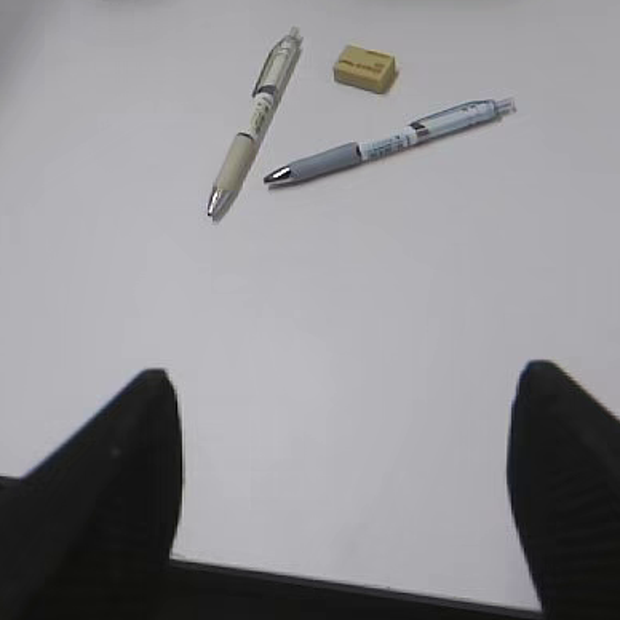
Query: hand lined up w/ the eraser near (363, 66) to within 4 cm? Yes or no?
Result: Yes
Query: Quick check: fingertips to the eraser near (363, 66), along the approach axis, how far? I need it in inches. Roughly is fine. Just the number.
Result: 14
